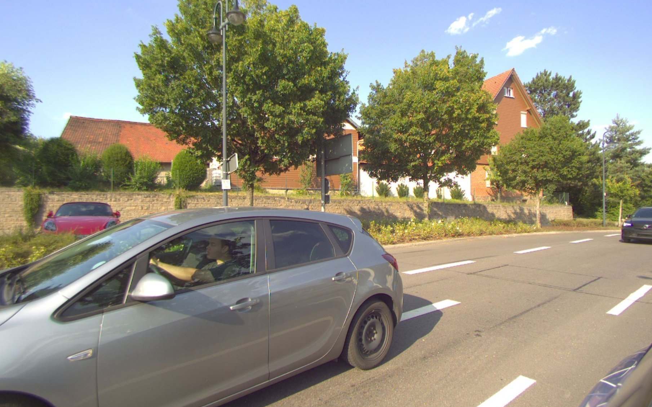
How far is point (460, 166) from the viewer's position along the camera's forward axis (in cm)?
1923

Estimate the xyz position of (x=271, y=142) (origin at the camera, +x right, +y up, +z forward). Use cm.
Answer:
(-189, 204, 1248)

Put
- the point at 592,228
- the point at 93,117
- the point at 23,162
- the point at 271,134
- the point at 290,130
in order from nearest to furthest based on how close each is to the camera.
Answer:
1. the point at 290,130
2. the point at 271,134
3. the point at 23,162
4. the point at 592,228
5. the point at 93,117

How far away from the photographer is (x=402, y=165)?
1698 centimetres

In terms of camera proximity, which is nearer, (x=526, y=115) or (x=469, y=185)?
(x=469, y=185)

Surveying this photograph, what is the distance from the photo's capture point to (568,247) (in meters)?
13.4

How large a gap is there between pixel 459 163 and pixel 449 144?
11.2 feet

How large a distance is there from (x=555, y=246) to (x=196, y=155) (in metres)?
13.7

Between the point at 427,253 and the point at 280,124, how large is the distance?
601cm

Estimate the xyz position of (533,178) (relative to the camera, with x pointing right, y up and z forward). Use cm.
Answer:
(1303, 151, 2252)

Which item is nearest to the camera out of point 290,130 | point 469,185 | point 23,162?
point 290,130

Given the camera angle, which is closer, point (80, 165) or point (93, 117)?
point (80, 165)

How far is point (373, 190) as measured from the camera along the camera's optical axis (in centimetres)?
2954

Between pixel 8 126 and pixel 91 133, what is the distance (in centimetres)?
2006

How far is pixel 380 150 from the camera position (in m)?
16.8

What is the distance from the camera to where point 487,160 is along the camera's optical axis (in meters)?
33.9

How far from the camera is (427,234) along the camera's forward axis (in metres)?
15.1

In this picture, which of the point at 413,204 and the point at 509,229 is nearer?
the point at 509,229

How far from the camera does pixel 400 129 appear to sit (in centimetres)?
1595

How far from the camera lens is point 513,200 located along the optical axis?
1392 inches

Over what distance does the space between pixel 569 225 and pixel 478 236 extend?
12058 mm

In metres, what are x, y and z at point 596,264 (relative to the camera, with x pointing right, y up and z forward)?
(7.12, -1.53, 9.45)

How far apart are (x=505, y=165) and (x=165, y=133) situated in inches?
809
